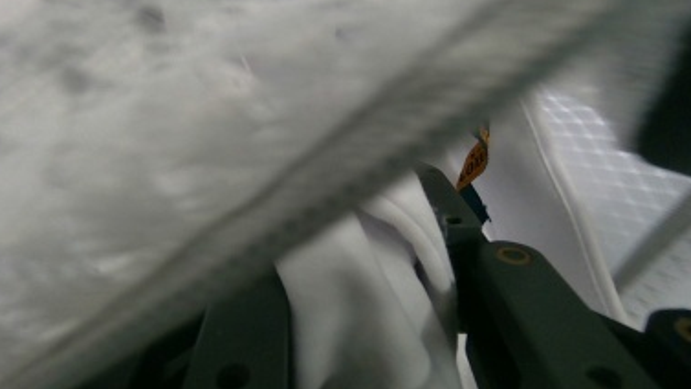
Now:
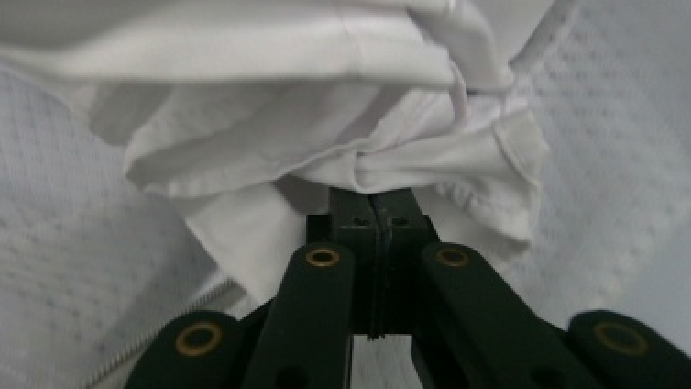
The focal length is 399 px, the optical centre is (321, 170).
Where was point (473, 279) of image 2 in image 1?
on the gripper
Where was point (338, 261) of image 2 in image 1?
on the gripper
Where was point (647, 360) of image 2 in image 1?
on the gripper
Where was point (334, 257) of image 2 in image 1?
on the gripper
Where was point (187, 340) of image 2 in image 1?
on the gripper
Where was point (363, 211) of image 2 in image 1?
on the gripper
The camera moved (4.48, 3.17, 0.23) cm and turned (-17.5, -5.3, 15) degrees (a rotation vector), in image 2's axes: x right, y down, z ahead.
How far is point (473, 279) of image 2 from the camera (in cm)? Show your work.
Same point in image 1: it moves with the camera, so can't triangulate
Depth by eye ≈ 6.5 cm
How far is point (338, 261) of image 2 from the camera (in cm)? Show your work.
Same point in image 1: it moves with the camera, so can't triangulate
Depth by eye ≈ 6.9 cm
